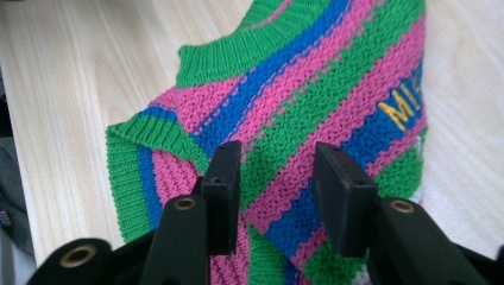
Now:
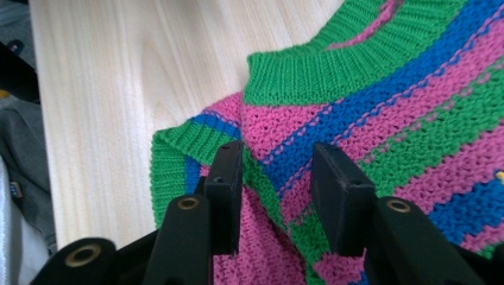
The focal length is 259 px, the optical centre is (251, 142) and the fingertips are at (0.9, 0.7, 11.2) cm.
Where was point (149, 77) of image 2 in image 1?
[103, 86]
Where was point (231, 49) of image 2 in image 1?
[170, 51]
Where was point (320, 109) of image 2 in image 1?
[237, 80]
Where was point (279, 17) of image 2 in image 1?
[209, 16]
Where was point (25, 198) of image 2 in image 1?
[14, 226]
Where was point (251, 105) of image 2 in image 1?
[181, 88]
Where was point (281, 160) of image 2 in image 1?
[211, 130]
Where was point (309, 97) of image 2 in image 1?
[227, 72]
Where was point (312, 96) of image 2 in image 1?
[229, 71]
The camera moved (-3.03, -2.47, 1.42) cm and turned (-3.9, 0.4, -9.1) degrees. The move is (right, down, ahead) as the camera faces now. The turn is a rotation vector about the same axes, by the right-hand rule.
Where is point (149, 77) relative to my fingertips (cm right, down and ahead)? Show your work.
In image 1: (103, 86)
Lens distortion: small
With the camera's turn undone = (103, 86) rotated by (3.9, -0.4, 9.1) degrees = (110, 43)
Disparity in x = 110 - 149 = -39 px
Pixels from centre = 110 - 251 = -141 px
Depth = (focal length * move right - pixels from centre * move ahead) / disparity = (259 * (-3.03) - (-141) * 1.42) / (-39) = (-784.77 - (-200.22)) / (-39) = -584.55 / (-39) = 15.0 cm
Right of the camera = (x - centre x) * depth / focal length = (149 - 251) * 15.0 / 259 = -5.9 cm
Down from the camera = (y - centre y) * depth / focal length = (77 - 142) * 15.0 / 259 = -3.8 cm
Offset = (right, down, depth) - fingertips = (-5.9, -3.8, 15.0) - (0.9, 0.7, 11.2) = (-6.8, -4.5, 3.8) cm
Between the fingers? no
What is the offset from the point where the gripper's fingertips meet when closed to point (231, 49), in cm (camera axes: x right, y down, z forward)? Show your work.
In image 1: (170, 51)
Lens distortion: small
With the camera's turn undone = (170, 51) rotated by (3.9, -0.4, 9.1) degrees = (183, 18)
Disparity in x = 183 - 231 = -48 px
Pixels from centre = 183 - 251 = -68 px
Depth = (focal length * move right - pixels from centre * move ahead) / disparity = (259 * (-3.03) - (-68) * 1.42) / (-48) = (-784.77 - (-96.56)) / (-48) = -688.21 / (-48) = 14.3 cm
Right of the camera = (x - centre x) * depth / focal length = (231 - 251) * 14.3 / 259 = -1.1 cm
Down from the camera = (y - centre y) * depth / focal length = (49 - 142) * 14.3 / 259 = -5.1 cm
Offset = (right, down, depth) - fingertips = (-1.1, -5.1, 14.3) - (0.9, 0.7, 11.2) = (-2.0, -5.8, 3.1) cm
Between the fingers? no
